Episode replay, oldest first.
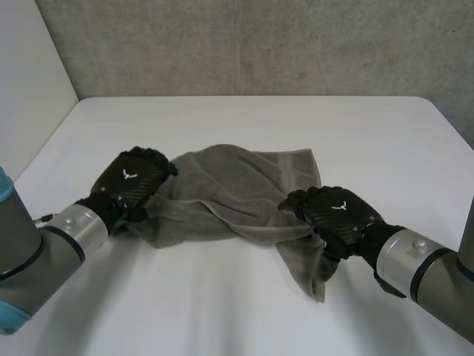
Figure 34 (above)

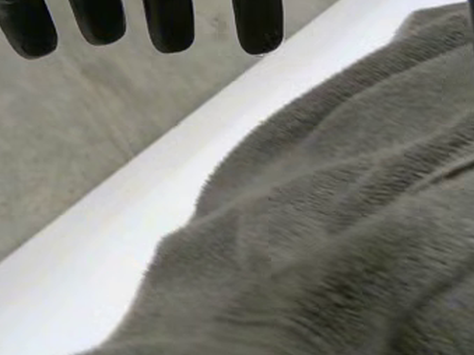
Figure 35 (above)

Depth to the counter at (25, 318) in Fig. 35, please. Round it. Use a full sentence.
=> The counter at (25, 318) in Fig. 35 has a depth from the camera of 0.46 meters.
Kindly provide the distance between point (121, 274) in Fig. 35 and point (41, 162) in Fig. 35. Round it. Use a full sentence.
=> The 3D distance between point (121, 274) in Fig. 35 and point (41, 162) in Fig. 35 comes to 0.28 meters.
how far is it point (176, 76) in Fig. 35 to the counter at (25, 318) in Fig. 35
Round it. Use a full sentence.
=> A straight line from point (176, 76) in Fig. 35 to the counter at (25, 318) in Fig. 35 would be 0.39 meters long.
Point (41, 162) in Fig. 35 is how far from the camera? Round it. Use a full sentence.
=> The distance from the camera to point (41, 162) in Fig. 35 is 0.65 meters.
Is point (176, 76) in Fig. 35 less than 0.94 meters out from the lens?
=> yes
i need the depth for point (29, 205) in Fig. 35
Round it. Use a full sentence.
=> The estimated depth of point (29, 205) in Fig. 35 from the camera is 0.65 meters.
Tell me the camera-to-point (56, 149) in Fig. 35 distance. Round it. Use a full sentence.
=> Point (56, 149) in Fig. 35 has a depth from the camera of 0.66 meters.
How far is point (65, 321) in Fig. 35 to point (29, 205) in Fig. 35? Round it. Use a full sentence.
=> As the crow flies, point (65, 321) in Fig. 35 to point (29, 205) in Fig. 35 is 0.28 meters.
